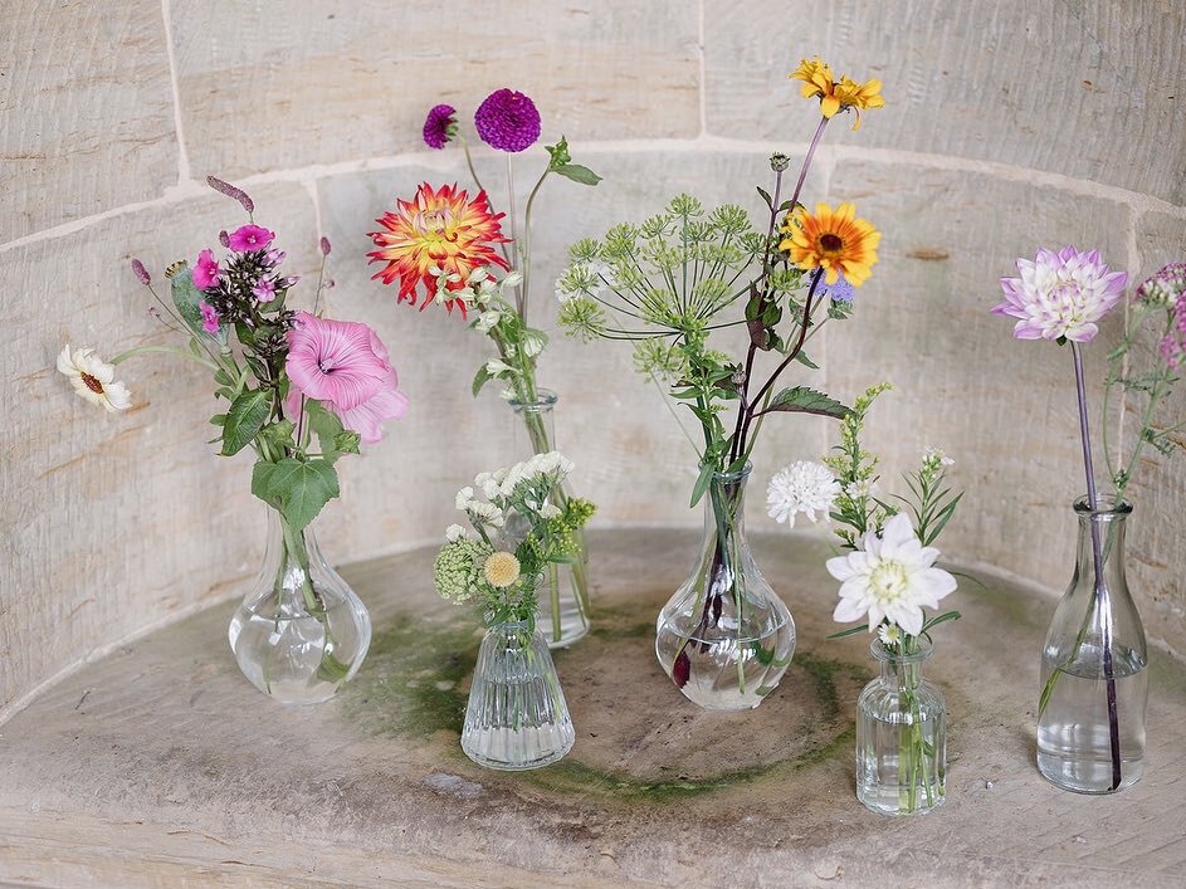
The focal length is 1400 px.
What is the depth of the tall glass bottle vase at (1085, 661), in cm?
117.8
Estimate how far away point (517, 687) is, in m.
1.258
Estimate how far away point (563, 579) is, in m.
1.478
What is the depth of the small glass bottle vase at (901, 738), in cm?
117.2
